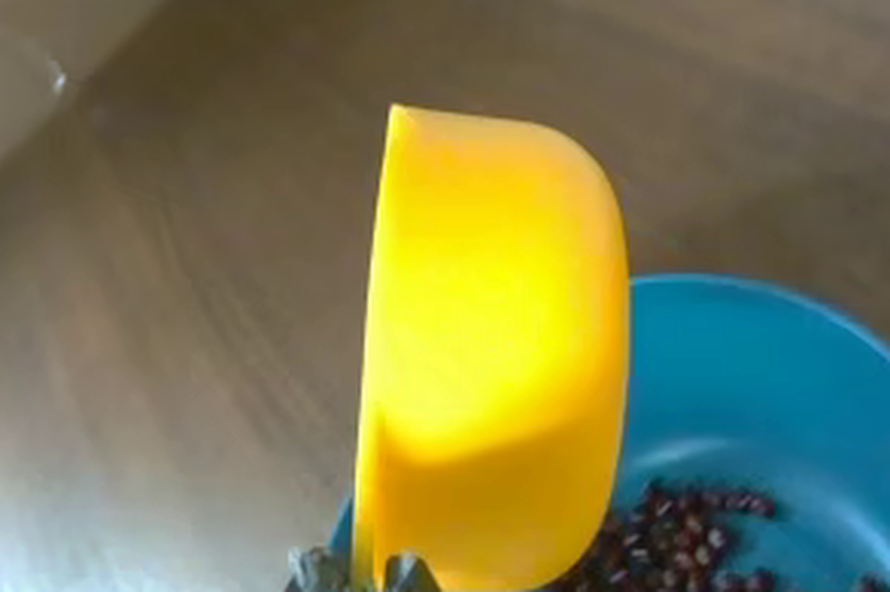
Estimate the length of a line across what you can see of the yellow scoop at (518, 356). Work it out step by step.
True span ≈ 3.1 cm
Opposite edges: (364, 345), (625, 365)
Span in pixels = √((625 − 364)² + (365 − 345)²) = 262 px
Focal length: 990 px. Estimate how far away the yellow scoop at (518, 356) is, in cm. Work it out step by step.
Distance = focal length × true span / span in pixels = 990 × 3.1 / 262 = 11.7 cm
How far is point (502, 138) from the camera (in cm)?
12.8
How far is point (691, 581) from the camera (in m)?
0.27
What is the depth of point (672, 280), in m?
0.26
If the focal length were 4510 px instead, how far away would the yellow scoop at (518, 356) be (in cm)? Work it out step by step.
Distance = focal length × true span / span in pixels = 4510 × 3.1 / 262 = 53.4 cm
